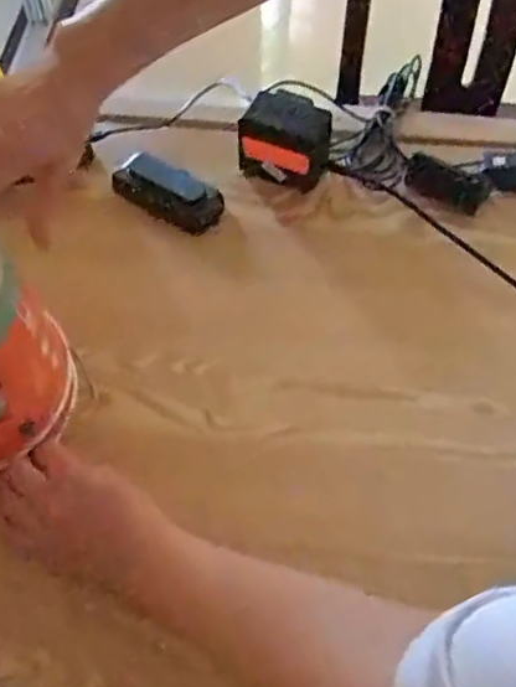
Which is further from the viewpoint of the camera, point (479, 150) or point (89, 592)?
point (479, 150)

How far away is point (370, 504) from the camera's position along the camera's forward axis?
0.580 m

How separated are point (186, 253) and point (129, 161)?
116mm

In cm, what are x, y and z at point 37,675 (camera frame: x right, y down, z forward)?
(-14.3, 21.3, 50.4)

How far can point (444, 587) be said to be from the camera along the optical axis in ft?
1.798

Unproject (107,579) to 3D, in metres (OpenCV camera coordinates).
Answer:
(-0.106, 0.164, 0.541)

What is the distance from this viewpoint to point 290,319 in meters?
0.643

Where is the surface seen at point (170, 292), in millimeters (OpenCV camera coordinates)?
(-76, -45, 645)

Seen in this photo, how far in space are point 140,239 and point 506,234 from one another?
337 mm

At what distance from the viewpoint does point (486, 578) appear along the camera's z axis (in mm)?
546

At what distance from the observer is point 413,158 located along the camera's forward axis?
2.353 ft

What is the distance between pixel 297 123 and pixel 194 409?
0.946 ft

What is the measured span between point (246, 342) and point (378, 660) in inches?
9.89

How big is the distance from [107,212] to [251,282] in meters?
0.149

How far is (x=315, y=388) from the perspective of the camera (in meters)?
0.612

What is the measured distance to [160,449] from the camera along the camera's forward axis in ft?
1.911

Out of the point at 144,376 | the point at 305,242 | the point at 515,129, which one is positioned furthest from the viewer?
the point at 515,129

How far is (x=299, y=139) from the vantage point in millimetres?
692

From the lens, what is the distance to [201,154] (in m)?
0.725

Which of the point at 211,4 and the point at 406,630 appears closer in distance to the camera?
the point at 211,4

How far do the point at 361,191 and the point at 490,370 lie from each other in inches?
8.13

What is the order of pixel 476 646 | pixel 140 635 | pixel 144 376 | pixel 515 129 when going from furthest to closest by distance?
pixel 515 129
pixel 144 376
pixel 140 635
pixel 476 646

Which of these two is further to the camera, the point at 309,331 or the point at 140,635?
the point at 309,331
